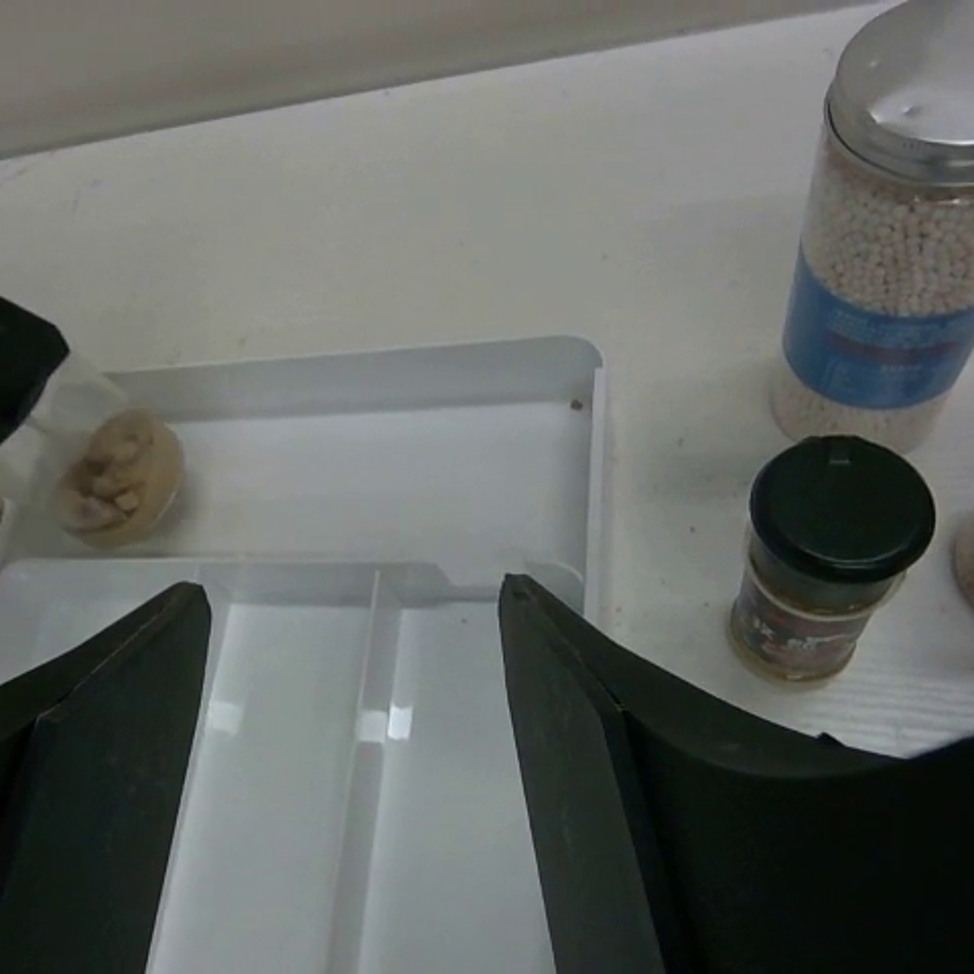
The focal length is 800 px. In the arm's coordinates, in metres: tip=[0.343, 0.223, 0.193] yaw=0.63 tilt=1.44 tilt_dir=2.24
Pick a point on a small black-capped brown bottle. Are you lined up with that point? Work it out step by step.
Small black-capped brown bottle: pixel (822, 559)
Going straight down, the gripper lands at: (517, 786)
Offset right in the image ~ 0.096 m
Offset up in the image ~ 0.024 m
Image right, in the arm's axes = (cos(yaw), sin(yaw)) = (cos(0.63), sin(0.63)) = (0.808, 0.589)
Image up, in the arm's axes = (-sin(yaw), cos(yaw)) = (-0.589, 0.808)
Move = offset right * image right + offset up * image up = 0.096 * (0.808, 0.589) + 0.024 * (-0.589, 0.808) = (0.063, 0.076) m
Goal = tip + move = (0.343, 0.223) + (0.063, 0.076) = (0.406, 0.299) m
Length of the move = sqrt(0.063**2 + 0.076**2) = 0.099 m
Lined up (within 0.02 m)? 0.099 >= 0.02, so no
